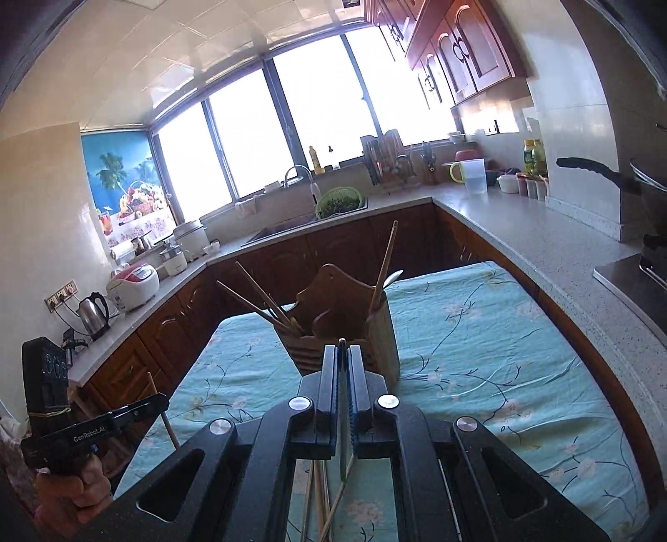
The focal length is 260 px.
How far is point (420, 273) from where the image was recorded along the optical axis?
1282 mm

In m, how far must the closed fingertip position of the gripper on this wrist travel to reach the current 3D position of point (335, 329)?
0.182

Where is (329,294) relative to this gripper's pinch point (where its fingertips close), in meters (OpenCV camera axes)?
(-0.013, -0.025, 0.203)

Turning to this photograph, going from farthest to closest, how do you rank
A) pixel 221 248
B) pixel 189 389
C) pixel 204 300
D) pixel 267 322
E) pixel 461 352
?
pixel 221 248 → pixel 204 300 → pixel 267 322 → pixel 189 389 → pixel 461 352

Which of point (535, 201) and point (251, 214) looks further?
point (251, 214)

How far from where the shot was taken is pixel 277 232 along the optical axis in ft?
5.094

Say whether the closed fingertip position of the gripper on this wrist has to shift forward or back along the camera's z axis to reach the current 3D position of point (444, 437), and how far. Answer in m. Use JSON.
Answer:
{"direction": "back", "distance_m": 0.067}

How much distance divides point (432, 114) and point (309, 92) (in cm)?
89.0

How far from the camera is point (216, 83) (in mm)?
1393

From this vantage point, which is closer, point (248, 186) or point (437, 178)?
point (437, 178)

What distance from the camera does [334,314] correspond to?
31.8 cm

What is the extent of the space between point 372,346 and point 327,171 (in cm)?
159.0

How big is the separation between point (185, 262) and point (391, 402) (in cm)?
171.1

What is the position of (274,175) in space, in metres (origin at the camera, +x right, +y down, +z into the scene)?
(-0.485, -0.832, 1.769)

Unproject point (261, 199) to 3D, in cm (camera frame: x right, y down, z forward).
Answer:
(-56.2, -63.0, 173.7)

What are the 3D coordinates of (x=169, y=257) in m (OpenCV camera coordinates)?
(-1.098, -0.186, 1.393)

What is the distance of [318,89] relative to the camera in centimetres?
145.5

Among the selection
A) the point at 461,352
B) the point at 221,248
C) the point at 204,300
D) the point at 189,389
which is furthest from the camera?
the point at 221,248

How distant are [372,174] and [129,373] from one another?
1.633 metres

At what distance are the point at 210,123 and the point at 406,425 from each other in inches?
89.92

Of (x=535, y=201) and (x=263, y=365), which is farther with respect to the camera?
(x=535, y=201)

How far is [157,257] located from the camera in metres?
1.439

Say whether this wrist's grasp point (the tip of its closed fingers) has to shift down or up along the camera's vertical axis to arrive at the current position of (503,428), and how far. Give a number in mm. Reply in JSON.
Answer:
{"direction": "down", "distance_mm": 121}

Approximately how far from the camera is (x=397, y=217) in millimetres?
1180

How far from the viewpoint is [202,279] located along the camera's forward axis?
4.520 feet

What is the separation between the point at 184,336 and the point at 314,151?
1401mm

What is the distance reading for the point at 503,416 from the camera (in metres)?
0.223
